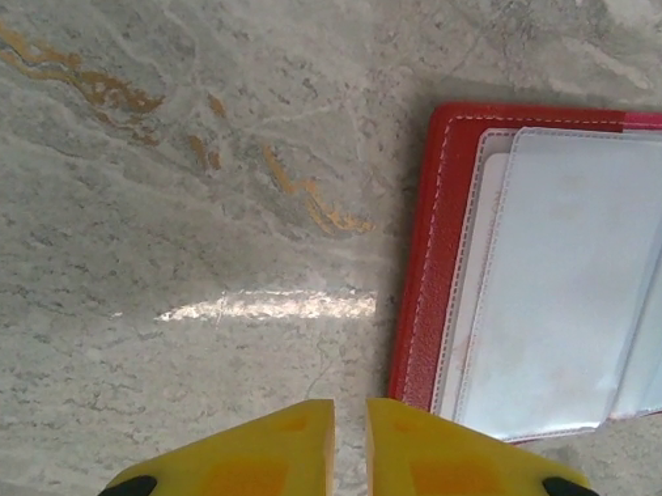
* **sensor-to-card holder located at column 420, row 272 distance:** 12.3 cm.
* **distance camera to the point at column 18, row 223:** 9.9 cm.
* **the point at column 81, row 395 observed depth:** 11.6 cm.
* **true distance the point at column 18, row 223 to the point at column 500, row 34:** 10.9 cm.
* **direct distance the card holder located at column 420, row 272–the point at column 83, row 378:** 8.0 cm.
